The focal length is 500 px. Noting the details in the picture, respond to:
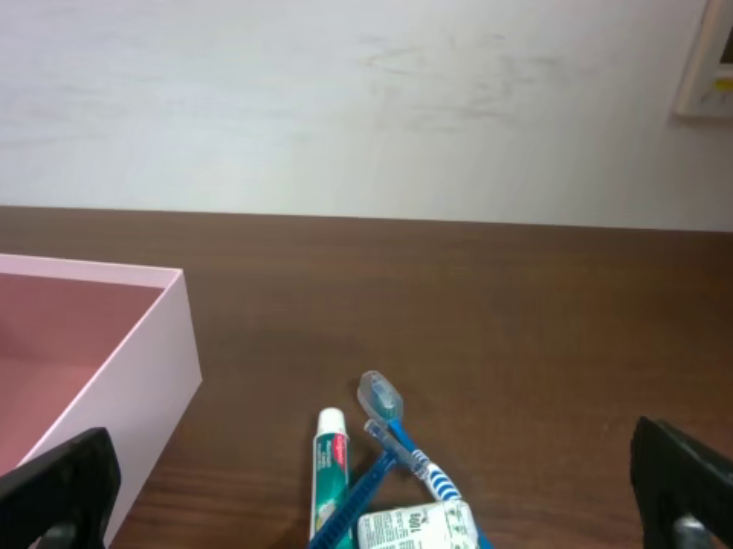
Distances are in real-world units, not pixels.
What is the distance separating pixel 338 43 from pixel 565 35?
0.24 metres

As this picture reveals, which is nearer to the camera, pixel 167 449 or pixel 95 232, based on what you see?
pixel 167 449

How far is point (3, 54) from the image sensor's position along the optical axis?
1.759ft

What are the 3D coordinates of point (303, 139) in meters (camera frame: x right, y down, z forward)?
(-0.075, -0.160, 0.583)

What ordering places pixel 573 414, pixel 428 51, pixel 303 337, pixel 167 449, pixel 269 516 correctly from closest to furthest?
pixel 269 516 < pixel 167 449 < pixel 573 414 < pixel 303 337 < pixel 428 51

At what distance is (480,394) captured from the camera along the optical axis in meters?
0.36

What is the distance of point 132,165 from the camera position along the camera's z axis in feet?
1.97

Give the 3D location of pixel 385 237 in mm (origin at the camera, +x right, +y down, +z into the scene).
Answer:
(22, -44, 587)

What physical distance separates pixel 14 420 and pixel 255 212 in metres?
0.38

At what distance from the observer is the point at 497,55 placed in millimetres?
535

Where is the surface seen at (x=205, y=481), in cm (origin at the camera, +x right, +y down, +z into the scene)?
(-9.3, 11.9, 28.2)

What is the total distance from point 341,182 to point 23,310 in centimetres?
37.1

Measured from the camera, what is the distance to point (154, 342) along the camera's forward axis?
27.9cm

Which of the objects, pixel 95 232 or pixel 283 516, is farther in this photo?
pixel 95 232

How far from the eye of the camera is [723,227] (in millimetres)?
639

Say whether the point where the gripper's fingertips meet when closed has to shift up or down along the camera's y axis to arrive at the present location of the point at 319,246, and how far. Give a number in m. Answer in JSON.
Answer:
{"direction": "up", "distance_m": 0.066}

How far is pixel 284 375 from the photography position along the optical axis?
365 millimetres

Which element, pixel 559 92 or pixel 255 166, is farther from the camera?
pixel 255 166

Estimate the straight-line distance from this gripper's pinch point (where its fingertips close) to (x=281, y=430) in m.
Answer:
0.24

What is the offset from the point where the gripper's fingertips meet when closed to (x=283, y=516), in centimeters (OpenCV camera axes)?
(-4.2, 9.6, 17.0)

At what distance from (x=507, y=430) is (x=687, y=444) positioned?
26.6cm

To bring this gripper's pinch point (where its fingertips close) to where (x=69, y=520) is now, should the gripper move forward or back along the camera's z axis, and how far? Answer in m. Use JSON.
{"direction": "back", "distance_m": 0.021}

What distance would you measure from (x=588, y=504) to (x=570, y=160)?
0.43 meters

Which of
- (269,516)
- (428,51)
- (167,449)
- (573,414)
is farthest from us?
(428,51)

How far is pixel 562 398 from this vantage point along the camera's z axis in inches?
14.01

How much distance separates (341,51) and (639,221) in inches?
16.76

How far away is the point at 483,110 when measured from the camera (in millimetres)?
566
